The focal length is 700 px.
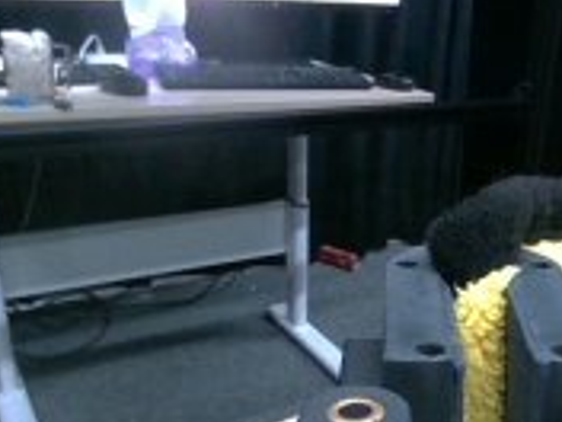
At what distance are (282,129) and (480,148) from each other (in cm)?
63.0

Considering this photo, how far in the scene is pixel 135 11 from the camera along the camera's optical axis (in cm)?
153.1

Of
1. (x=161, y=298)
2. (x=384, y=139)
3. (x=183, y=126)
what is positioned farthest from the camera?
(x=384, y=139)

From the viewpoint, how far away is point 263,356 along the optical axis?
1.847 m

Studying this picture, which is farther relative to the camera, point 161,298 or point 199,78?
point 161,298

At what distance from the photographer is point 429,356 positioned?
0.081 meters

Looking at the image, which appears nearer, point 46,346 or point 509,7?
point 509,7

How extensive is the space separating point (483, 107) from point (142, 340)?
111.4cm

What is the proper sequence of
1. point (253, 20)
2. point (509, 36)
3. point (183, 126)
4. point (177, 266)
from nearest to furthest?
1. point (183, 126)
2. point (509, 36)
3. point (177, 266)
4. point (253, 20)

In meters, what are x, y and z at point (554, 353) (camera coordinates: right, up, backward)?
(0.032, -0.017, -0.077)

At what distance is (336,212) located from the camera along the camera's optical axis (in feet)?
7.794

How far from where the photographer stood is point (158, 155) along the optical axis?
6.757 ft

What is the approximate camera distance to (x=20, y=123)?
1097 millimetres

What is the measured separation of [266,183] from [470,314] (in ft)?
6.870

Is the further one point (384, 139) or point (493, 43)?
point (384, 139)

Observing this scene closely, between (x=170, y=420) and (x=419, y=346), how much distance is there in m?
1.606

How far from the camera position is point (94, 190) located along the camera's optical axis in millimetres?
1986

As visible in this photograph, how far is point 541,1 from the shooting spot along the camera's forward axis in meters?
1.384

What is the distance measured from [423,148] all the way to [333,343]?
0.855 metres

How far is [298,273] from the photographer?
1.906m

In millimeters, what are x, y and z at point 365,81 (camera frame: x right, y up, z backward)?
(186, 277, -1509)

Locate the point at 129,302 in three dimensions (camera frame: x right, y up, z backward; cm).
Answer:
(-44.0, -27.5, -215.3)

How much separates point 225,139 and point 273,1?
0.661 metres
